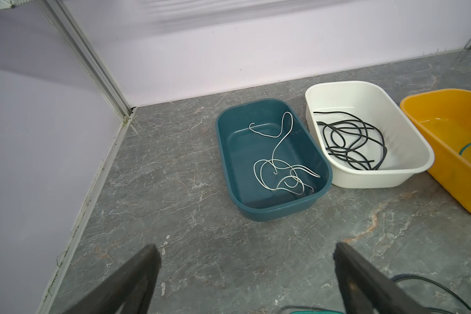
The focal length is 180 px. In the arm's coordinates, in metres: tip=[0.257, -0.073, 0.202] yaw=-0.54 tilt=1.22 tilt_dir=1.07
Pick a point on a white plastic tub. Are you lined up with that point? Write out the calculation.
White plastic tub: pixel (374, 179)
Where the gripper would land if lowered straight down: (255, 300)
Error right in the picture: about 0.197 m
Error up in the picture: about 0.134 m
Picture right, in the arm's axes = (cos(yaw), sin(yaw)) = (cos(-0.54), sin(-0.54)) = (0.858, -0.514)
Picture up, in the arm's axes = (-sin(yaw), cos(yaw)) = (0.514, 0.858)
Move = error right * picture right + error up * picture up = 0.197 * (0.858, -0.514) + 0.134 * (0.514, 0.858) = (0.238, 0.014) m
Goal = tip + move = (0.257, -0.073) + (0.238, 0.014) = (0.495, -0.059) m
Distance to move = sqrt(0.238^2 + 0.014^2) = 0.238 m
Lined up (within 0.02 m)? 0.238 >= 0.02, so no
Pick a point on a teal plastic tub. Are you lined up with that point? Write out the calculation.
Teal plastic tub: pixel (274, 212)
Where the gripper would land if lowered straight down: (255, 300)
Error right in the picture: about 0.033 m
Error up in the picture: about 0.086 m
Picture right, in the arm's axes = (cos(yaw), sin(yaw)) = (cos(-0.54), sin(-0.54)) = (0.858, -0.514)
Picture up, in the arm's axes = (-sin(yaw), cos(yaw)) = (0.514, 0.858)
Move = error right * picture right + error up * picture up = 0.033 * (0.858, -0.514) + 0.086 * (0.514, 0.858) = (0.073, 0.057) m
Goal = tip + move = (0.257, -0.073) + (0.073, 0.057) = (0.330, -0.016) m
Distance to move = sqrt(0.073^2 + 0.057^2) = 0.093 m
Lined up (within 0.02 m)? 0.093 >= 0.02, so no
